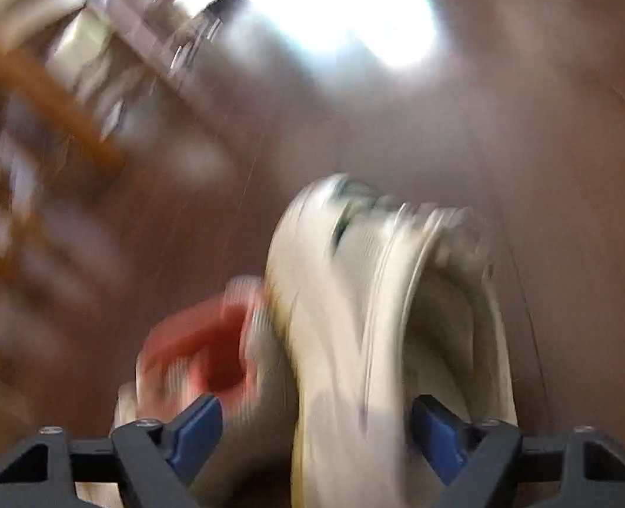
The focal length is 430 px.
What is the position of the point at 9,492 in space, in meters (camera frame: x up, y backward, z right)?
(-0.040, -0.052, -0.053)

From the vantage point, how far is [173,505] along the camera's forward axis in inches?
2.34

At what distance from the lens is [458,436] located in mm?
86

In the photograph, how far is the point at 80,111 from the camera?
1013 millimetres

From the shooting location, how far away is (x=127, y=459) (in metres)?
0.071

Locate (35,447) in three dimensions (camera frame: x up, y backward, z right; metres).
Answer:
(-0.039, -0.071, -0.060)

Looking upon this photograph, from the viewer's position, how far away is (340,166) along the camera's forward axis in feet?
1.170

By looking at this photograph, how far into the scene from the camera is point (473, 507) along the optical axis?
2.28 inches

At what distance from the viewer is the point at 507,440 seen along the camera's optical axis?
77 millimetres

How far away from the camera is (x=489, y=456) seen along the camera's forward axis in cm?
7.2

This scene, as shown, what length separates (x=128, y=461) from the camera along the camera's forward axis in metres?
0.069
